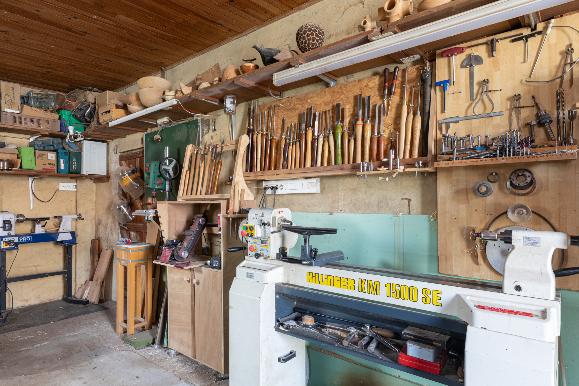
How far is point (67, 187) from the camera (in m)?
4.969
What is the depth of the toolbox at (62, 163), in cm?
452.7
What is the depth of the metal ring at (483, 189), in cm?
176.9
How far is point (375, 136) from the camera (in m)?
2.156
